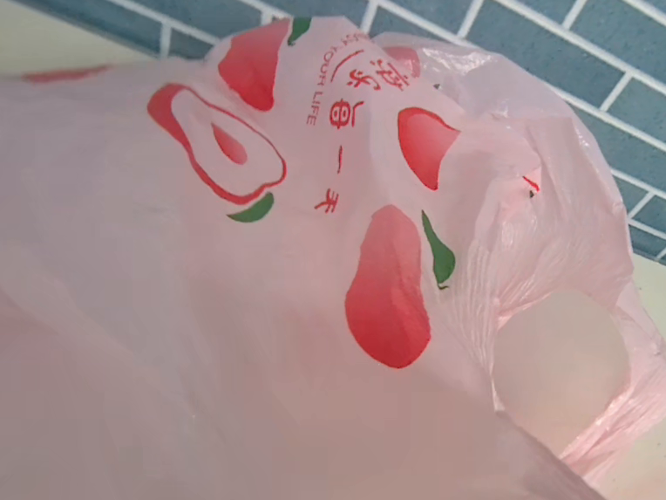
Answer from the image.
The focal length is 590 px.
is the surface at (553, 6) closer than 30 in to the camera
yes
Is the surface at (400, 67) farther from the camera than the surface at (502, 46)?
no
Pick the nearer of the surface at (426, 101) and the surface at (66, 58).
surface at (426, 101)
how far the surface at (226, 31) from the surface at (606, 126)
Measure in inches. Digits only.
11.2
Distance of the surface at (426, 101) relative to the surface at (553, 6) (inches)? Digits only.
5.4
